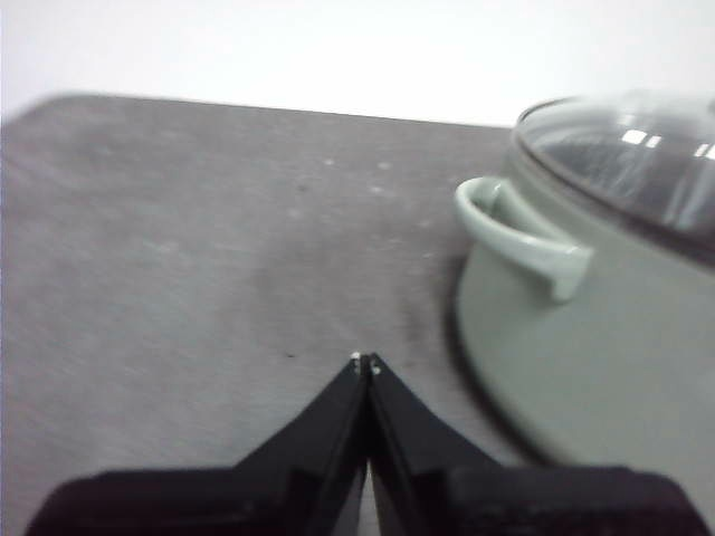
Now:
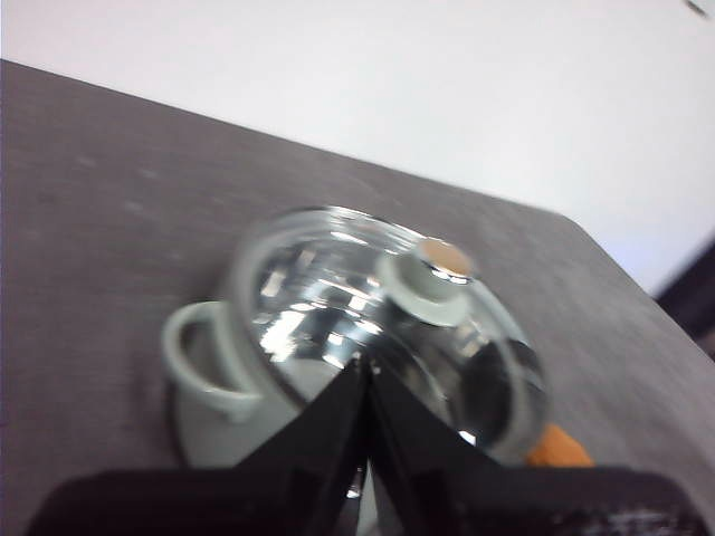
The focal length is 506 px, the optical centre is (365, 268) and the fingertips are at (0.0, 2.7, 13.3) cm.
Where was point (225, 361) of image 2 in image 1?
[529, 219]
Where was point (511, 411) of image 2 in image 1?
out of view
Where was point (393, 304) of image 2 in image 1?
out of view
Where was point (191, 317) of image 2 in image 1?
[478, 190]
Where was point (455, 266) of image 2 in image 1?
out of view
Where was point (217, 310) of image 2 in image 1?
[504, 185]
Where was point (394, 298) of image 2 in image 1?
out of view
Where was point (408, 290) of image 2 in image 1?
out of view
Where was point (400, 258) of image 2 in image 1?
out of view
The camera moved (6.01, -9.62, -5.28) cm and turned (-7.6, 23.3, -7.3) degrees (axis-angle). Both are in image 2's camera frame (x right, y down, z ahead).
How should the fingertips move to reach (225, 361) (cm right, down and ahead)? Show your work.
Match in image 1: (529, 219)
Lens distortion: small
With the camera's turn undone = (529, 219) rotated by (7.6, -23.3, 7.3) degrees = (328, 161)
Shift in y = 161 - 361 = -200 px
Pixels from centre = 161 - 268 = -107 px
Depth = (focal length × move down - pixels from centre × move ahead) / shift = (506 × (-9.62) - (-107) × (-5.28)) / (-200) = (-4867.72 - 564.96) / (-200) = -5432.68 / (-200) = 27.2 cm
Right of the camera = (x - centre x) × depth / focal length = (225 - 365) × 27.2 / 506 = -7.5 cm
Down from the camera = (y - centre y) × depth / focal length = (361 - 268) × 27.2 / 506 = 5.0 cm
From the fingertips = (right, down, depth) - fingertips = (-7.5, 5.0, 27.2) - (0.0, 2.7, 13.3) = (-7.5, 2.3, 13.9) cm
Between the fingers? no
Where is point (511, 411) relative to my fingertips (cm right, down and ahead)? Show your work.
Match in image 1: out of view, so can't triangulate
Depth ≈ 36.6 cm
Right of the camera ≈ 10.4 cm
Down from the camera ≈ 10.3 cm
From the fingertips = (right, down, depth) - fingertips = (10.4, 10.3, 36.6) - (0.0, 2.7, 13.3) = (10.4, 7.6, 23.3) cm
Between the fingers? no
